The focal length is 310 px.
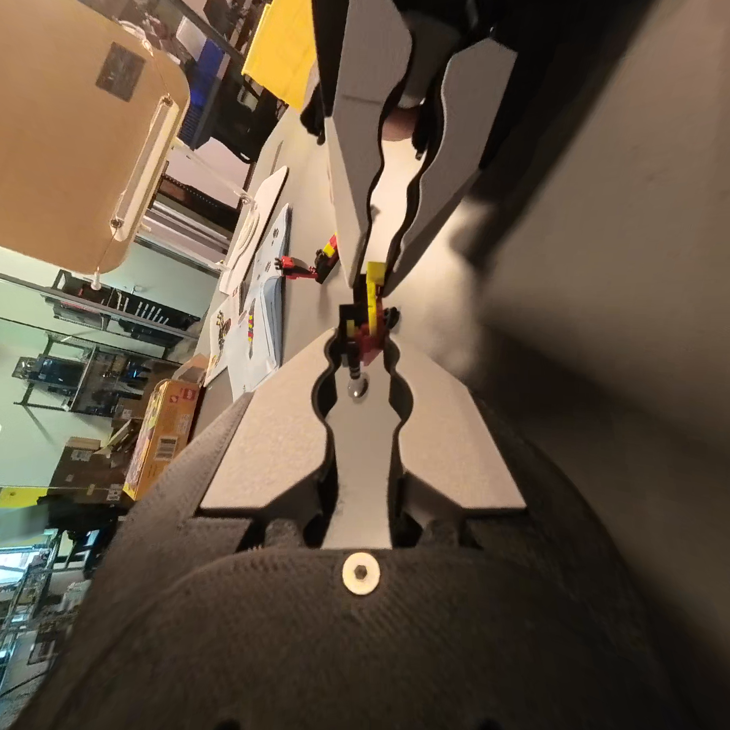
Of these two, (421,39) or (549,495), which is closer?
(549,495)

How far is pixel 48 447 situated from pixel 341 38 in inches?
266.94

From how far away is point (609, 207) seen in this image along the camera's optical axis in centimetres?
11.3

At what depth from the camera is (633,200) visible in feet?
0.354

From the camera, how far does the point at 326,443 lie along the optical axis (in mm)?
78

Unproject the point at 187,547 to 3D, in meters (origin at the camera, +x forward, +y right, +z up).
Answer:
(0.057, -0.033, -0.034)

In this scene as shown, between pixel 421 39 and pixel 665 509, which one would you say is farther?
pixel 421 39

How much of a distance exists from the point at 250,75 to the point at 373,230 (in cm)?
35.0

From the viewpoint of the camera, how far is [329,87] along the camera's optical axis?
0.370 feet

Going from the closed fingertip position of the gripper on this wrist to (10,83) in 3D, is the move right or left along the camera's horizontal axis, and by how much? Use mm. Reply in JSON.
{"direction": "left", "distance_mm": 444}

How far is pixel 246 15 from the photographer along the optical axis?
6.487ft

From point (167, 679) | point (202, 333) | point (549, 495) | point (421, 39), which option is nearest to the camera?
point (167, 679)

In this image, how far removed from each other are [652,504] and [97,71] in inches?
27.71

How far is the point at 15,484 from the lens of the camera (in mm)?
4421

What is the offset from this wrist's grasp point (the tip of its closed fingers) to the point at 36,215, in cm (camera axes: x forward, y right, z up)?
(24.2, -42.2, 17.7)

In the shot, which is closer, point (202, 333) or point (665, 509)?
point (665, 509)

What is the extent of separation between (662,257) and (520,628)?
0.376ft

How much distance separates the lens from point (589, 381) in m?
0.102

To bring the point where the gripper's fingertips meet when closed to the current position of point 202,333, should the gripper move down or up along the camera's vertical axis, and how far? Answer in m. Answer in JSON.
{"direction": "up", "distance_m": 0.048}

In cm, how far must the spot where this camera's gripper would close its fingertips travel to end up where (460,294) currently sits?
5.2

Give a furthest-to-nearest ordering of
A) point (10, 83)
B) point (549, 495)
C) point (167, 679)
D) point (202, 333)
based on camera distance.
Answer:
point (202, 333) > point (10, 83) > point (549, 495) > point (167, 679)

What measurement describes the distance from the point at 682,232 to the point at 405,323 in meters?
0.113

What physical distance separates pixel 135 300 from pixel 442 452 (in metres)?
5.388

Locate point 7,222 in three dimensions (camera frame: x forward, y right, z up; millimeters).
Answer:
(384, -448, 178)

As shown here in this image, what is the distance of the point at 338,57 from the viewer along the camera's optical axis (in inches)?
4.35

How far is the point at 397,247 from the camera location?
13.1 centimetres

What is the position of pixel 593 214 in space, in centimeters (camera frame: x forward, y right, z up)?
(11.7, 8.7, 5.7)
